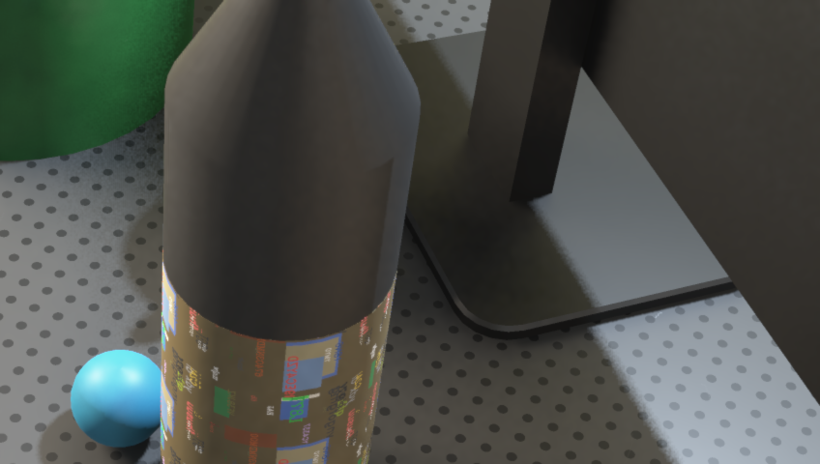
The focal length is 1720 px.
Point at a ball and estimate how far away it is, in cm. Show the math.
Pixel: (117, 398)
Opposite edges: (114, 447), (116, 350)
Size in pixels = sqrt((116 - 114)**2 + (447 - 350)**2) = 97 px
Physical size ~ 4.2 cm
Depth = focal length * physical size / size in pixels = 1720 * 4.2 / 97 = 74.5 cm
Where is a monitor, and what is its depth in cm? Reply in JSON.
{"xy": [600, 197], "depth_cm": 90.3}
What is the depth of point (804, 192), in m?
0.684
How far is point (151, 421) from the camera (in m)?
0.748
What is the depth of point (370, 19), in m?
0.564
